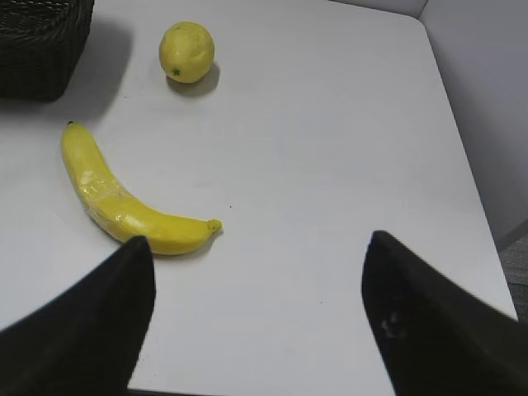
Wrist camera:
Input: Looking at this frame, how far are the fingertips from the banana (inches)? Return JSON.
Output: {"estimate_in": 11}
